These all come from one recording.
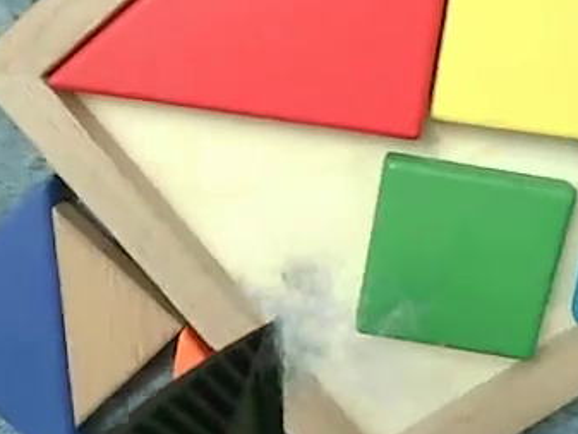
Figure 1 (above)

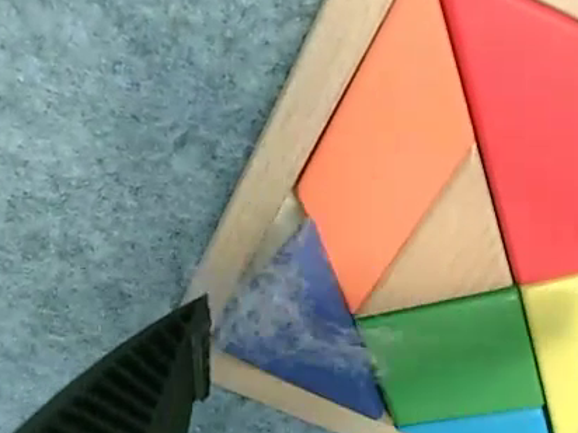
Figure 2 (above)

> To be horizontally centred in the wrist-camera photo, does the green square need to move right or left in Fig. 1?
left
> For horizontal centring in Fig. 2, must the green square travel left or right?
left
